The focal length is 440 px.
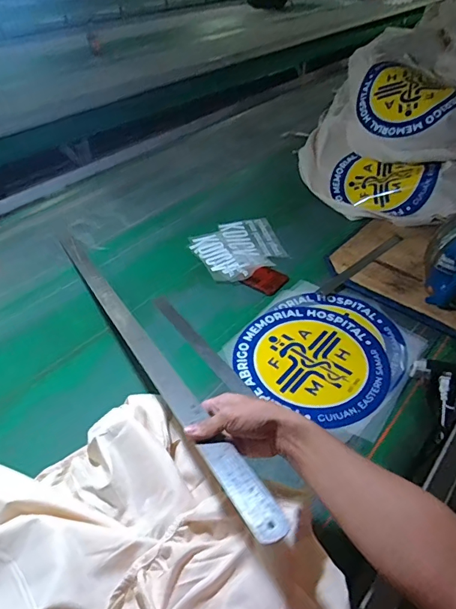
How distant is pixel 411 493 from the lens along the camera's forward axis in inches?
17.88

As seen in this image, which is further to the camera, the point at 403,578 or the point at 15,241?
the point at 15,241

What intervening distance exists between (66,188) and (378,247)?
95.8cm

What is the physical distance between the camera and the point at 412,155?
1.189 metres

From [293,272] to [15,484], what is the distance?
2.315 ft

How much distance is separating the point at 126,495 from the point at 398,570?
14.81 inches

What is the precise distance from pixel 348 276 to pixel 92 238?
0.671 m

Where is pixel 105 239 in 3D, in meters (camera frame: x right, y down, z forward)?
(-0.325, -0.173, 1.182)

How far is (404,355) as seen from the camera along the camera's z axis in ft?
2.807

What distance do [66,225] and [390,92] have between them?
37.47 inches

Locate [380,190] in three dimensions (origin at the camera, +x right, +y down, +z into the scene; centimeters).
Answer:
(42.0, -31.6, 122.7)

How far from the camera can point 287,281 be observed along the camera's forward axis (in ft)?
3.391

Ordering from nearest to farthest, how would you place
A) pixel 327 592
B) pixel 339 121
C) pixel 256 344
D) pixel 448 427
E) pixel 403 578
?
pixel 403 578 < pixel 327 592 < pixel 448 427 < pixel 256 344 < pixel 339 121

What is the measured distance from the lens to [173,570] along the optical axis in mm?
555

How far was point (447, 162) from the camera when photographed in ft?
3.759

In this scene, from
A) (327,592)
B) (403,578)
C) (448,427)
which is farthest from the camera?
(448,427)

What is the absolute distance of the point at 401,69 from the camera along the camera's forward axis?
1.186 meters

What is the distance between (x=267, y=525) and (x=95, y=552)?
265 mm

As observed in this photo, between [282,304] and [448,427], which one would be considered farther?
[282,304]

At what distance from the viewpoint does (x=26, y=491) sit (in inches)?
24.98

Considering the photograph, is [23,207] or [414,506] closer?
[414,506]

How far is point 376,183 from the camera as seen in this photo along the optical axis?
123.4 cm

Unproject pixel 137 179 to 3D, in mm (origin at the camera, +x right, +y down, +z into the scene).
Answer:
(-288, -398, 1419)
